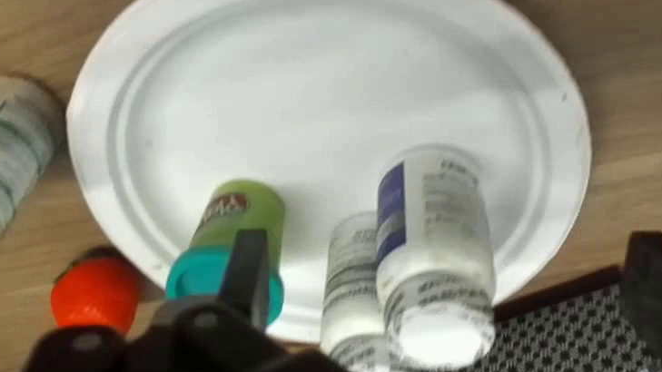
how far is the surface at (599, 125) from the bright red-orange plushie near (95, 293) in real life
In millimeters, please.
Around 247 mm.

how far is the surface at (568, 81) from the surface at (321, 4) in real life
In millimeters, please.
Around 95 mm.

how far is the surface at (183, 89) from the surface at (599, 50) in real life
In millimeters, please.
Around 168 mm.

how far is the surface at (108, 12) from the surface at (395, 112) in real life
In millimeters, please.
Around 123 mm.

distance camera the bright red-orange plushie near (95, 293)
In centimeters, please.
Roughly 33.1 cm from the viewpoint.

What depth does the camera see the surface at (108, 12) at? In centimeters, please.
The camera is 26.2 cm from the surface at (108, 12).

